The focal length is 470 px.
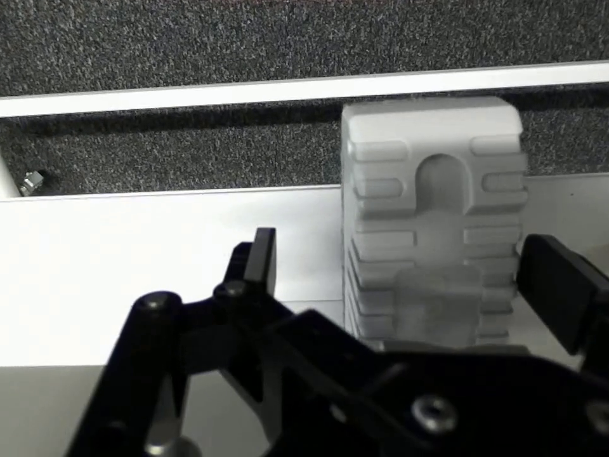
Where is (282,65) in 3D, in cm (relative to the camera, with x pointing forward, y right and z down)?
(82.4, -3.9, -29.0)

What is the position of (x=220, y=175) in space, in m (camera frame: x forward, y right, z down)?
(0.953, -0.174, -0.110)

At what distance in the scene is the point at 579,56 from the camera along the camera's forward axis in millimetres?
799

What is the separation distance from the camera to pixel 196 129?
89.7 cm

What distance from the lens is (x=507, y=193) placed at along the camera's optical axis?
13.4 centimetres

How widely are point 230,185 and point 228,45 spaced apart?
280 mm

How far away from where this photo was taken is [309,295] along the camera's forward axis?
24.6 centimetres

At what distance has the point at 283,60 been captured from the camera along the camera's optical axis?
81.8 cm

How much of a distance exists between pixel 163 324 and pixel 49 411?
55.8cm

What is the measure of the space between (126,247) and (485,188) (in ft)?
0.576

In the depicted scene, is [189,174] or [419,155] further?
[189,174]

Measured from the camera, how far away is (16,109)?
0.663 m

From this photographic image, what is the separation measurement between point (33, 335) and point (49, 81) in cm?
75.5

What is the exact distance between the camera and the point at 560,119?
2.853ft

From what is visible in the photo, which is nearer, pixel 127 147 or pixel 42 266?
pixel 42 266

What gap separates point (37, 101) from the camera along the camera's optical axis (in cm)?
65.0

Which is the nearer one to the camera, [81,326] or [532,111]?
[81,326]

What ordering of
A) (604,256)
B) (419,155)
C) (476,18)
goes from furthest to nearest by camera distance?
1. (476,18)
2. (604,256)
3. (419,155)

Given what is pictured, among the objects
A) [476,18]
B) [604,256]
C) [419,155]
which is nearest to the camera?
[419,155]

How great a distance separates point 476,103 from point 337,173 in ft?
2.616

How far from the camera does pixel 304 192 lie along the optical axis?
22.5 cm

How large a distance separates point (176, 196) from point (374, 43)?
2.199 feet

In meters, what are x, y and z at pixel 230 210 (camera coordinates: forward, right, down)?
(0.228, -0.037, -0.009)
